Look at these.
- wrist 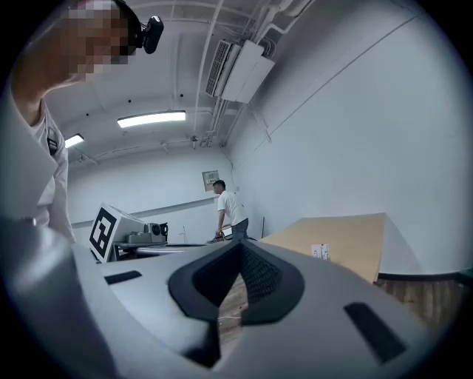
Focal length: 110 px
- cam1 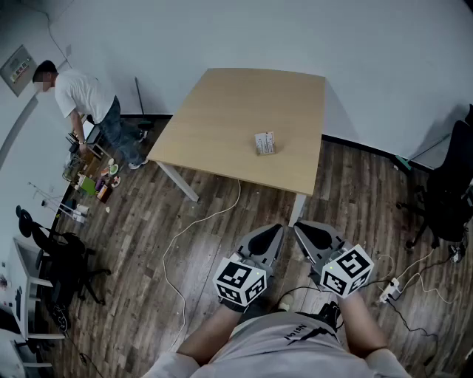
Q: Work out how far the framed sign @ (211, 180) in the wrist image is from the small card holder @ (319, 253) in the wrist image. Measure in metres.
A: 2.85m.
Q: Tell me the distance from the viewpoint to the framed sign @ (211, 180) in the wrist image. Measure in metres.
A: 2.99m.
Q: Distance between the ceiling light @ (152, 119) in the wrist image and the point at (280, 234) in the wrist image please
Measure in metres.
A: 2.48m.
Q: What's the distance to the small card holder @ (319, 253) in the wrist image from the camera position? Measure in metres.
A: 0.47m.
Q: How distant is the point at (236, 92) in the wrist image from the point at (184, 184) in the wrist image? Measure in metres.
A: 2.34m.
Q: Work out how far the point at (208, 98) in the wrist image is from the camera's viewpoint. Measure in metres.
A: 1.90m.
